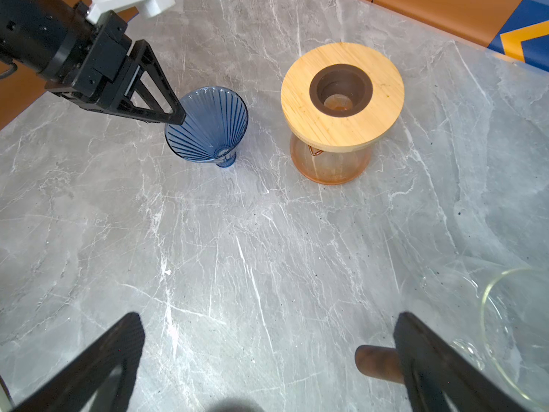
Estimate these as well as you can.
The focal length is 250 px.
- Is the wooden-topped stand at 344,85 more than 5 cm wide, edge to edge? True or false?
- true
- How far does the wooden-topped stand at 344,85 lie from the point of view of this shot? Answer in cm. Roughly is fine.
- It's about 26 cm away.
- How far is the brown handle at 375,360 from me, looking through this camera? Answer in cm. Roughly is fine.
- That's 20 cm.
